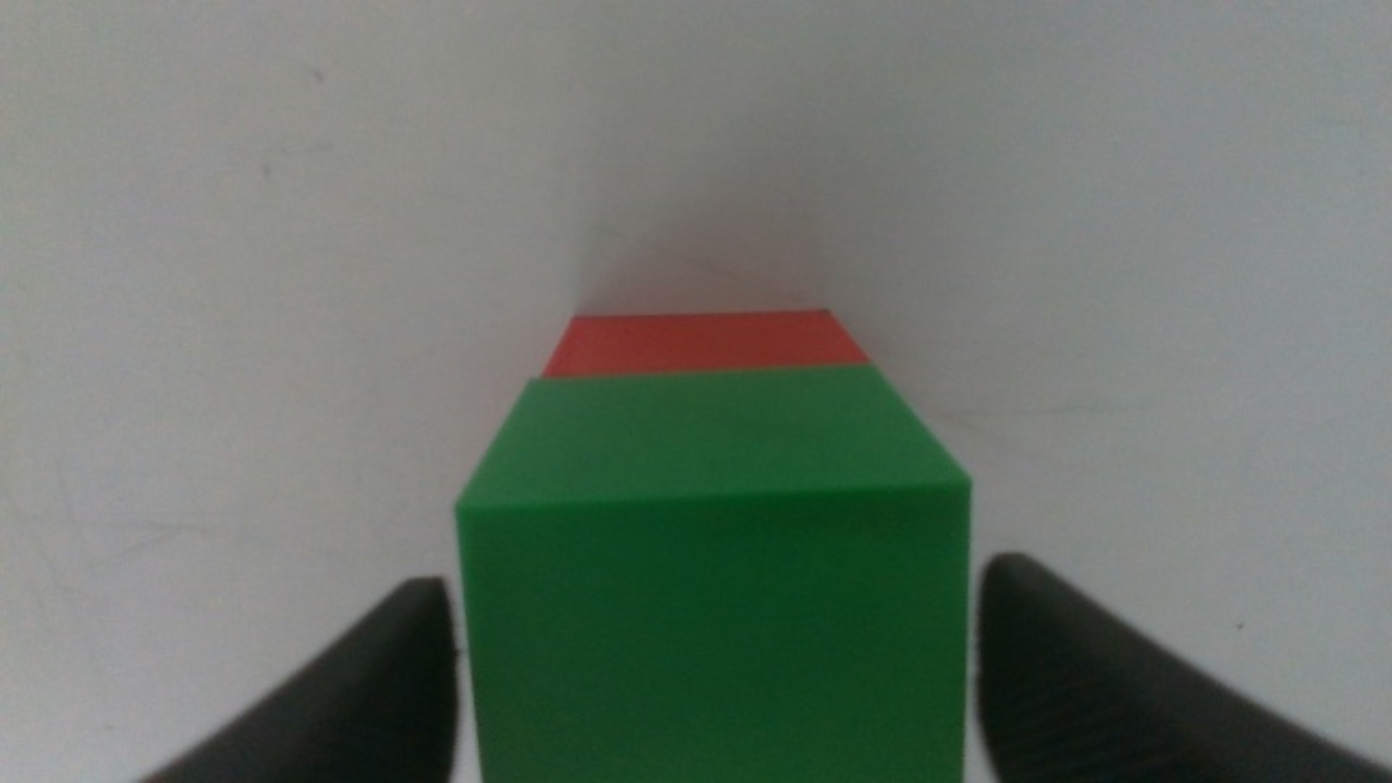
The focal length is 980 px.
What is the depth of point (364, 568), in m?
0.20
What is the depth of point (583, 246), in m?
0.18
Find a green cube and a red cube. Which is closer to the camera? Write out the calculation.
Green cube: at (718, 568), depth ≈ 9.9 cm
Red cube: at (701, 344), depth ≈ 16.7 cm
Compare the depths: 9.9 < 16.7
Closer to the camera: green cube
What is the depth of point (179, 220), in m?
0.18
